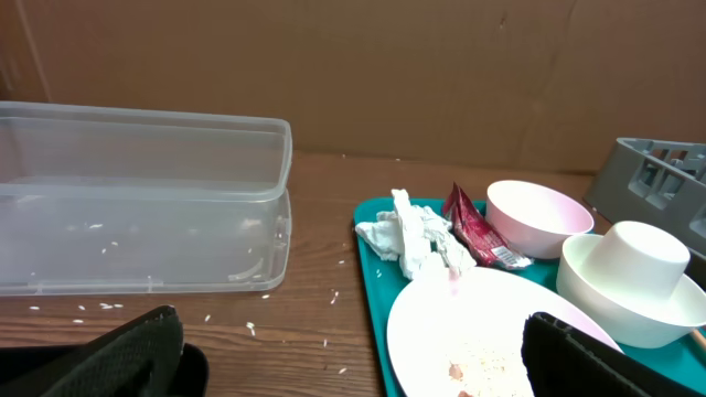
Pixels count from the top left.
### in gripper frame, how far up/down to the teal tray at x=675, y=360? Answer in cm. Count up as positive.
-18.8

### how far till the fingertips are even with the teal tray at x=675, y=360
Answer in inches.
5.7

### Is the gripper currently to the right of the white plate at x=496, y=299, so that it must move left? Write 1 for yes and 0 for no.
0

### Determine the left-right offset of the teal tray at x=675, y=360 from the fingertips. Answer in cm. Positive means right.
27.9

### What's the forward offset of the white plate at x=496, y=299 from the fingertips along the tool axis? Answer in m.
0.179

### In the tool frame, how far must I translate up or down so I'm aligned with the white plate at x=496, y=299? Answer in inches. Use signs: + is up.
-5.9

